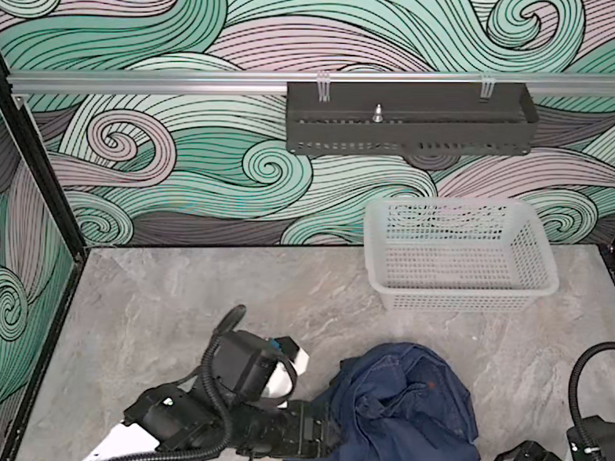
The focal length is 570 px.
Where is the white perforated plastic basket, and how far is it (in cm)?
(423, 253), 123.9 cm
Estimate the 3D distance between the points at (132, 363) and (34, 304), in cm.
24.7
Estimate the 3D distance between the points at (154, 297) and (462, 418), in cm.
65.2
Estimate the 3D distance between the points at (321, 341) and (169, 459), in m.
0.59
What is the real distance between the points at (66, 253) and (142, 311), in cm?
26.6
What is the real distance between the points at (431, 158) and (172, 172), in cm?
51.9
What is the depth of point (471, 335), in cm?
110.3
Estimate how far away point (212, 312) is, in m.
1.14
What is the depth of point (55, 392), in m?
1.01
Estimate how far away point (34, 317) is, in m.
1.11
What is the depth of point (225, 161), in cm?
112.9
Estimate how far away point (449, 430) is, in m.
0.90
